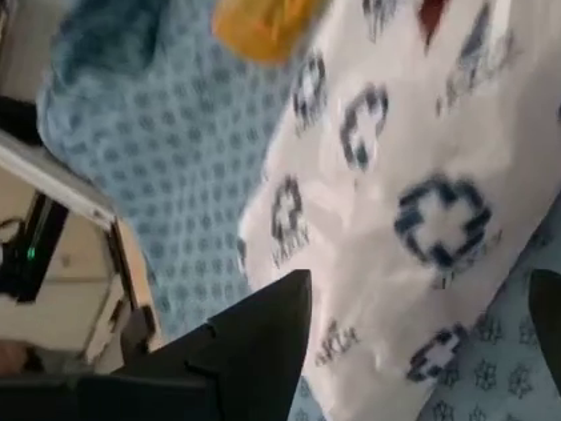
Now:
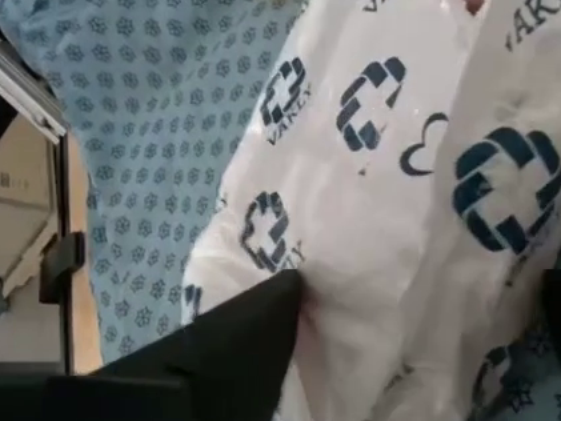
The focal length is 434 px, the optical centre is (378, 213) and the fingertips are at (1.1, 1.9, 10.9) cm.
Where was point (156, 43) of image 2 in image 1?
[174, 130]
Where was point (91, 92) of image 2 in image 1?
[130, 183]
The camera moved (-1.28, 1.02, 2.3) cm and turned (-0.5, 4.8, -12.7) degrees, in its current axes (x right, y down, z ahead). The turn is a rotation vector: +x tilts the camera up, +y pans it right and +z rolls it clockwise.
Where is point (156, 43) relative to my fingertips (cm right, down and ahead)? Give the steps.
Match in image 1: (174, 130)
Lens distortion: small
With the camera's turn undone = (174, 130) rotated by (0.5, -4.8, 12.7) degrees = (153, 74)
Disparity in y = 74 - 43 = 31 px
Pixels from centre = 74 - 213 = -139 px
Depth = (focal length * move down - pixels from centre * move ahead) / disparity = (434 * 1.02 - (-139) * 2.3) / 31 = (442.68 - (-319.7)) / 31 = 762.38 / 31 = 24.6 cm
Right of the camera: about -12.7 cm
Down from the camera: about -9.8 cm
Offset = (right, down, depth) - fingertips = (-12.7, -9.8, 24.6) - (1.1, 1.9, 10.9) = (-13.8, -11.7, 13.7) cm
If I closed now, would that point be between the fingertips? no
